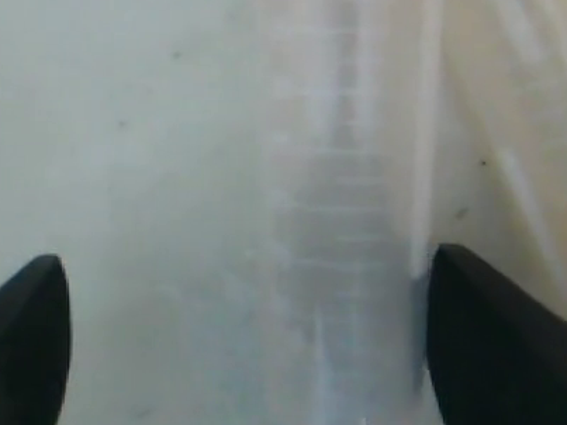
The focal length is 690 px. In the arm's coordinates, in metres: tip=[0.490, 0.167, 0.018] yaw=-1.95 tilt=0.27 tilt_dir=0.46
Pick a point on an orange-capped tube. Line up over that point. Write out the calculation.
Orange-capped tube: pixel (359, 320)
Spot straight below the gripper: (257, 268)
Error right in the image: about 0.020 m
Error up in the image: about -0.007 m
Image right, in the arm's axes = (cos(yaw), sin(yaw)) = (cos(-1.95), sin(-1.95)) = (-0.370, -0.929)
Image up, in the arm's axes = (-sin(yaw), cos(yaw)) = (0.929, -0.370)
Move = error right * image right + error up * image up = 0.020 * (-0.370, -0.929) + (-0.007) * (0.929, -0.370) = (-0.014, -0.016) m
Target = tip + move = (0.490, 0.167) + (-0.014, -0.016) = (0.476, 0.151) m
Length of the move = sqrt((-0.014)^2 + (-0.016)^2) = 0.021 m
Lined up before the move (within 0.02 m)? 0.021 >= 0.02, so no
